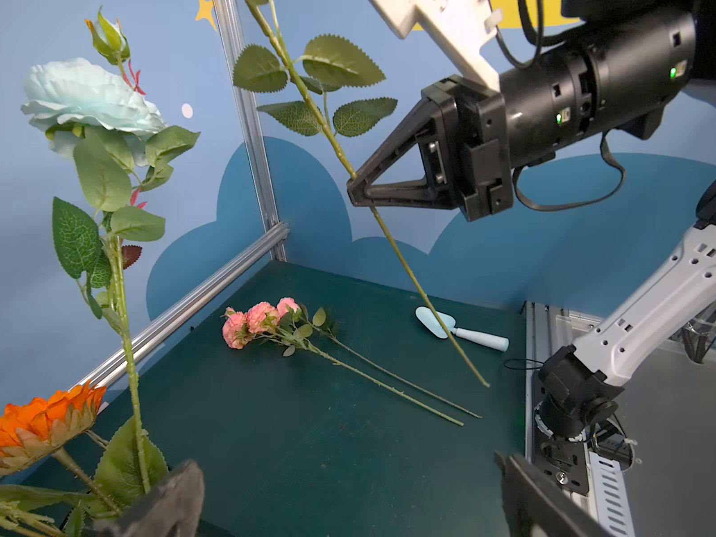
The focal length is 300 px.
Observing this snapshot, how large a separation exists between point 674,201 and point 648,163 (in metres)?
0.08

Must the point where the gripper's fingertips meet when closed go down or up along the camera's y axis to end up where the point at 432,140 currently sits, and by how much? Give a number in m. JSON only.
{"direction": "up", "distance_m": 0.134}

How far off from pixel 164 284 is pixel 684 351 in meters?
1.05

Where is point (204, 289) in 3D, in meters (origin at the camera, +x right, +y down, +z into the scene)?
(-0.342, 0.046, 0.658)

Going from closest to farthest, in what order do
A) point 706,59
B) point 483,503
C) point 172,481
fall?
1. point 172,481
2. point 706,59
3. point 483,503

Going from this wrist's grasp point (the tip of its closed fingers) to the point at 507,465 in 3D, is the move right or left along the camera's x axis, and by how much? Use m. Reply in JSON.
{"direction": "right", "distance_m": 0.046}

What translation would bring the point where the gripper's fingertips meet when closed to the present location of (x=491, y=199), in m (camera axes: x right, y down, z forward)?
(0.088, -0.098, 0.108)

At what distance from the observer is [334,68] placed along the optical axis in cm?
19.4

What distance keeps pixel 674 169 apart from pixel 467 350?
0.43 meters

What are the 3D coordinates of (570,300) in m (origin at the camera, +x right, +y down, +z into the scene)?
(0.474, 0.070, 0.682)

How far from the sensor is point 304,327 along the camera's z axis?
0.65 meters

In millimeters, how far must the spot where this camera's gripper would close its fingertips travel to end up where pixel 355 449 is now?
427

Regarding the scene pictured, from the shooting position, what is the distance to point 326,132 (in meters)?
0.22

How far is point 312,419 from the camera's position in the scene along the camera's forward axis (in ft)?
1.64

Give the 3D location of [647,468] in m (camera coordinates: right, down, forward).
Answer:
(0.432, 0.278, 0.438)

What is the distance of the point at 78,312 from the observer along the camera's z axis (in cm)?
47.4

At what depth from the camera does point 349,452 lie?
458 millimetres

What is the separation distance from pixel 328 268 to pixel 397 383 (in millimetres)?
425

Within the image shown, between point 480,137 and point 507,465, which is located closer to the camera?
point 507,465

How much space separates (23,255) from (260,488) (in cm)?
45.3

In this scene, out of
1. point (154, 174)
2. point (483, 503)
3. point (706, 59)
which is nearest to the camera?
point (706, 59)

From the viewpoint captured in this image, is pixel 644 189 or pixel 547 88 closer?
pixel 547 88

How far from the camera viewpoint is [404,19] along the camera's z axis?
0.590 ft

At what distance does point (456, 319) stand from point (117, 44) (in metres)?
0.66

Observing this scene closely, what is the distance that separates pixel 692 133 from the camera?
487 millimetres

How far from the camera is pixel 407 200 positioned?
22.7cm

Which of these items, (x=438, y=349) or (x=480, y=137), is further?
(x=438, y=349)
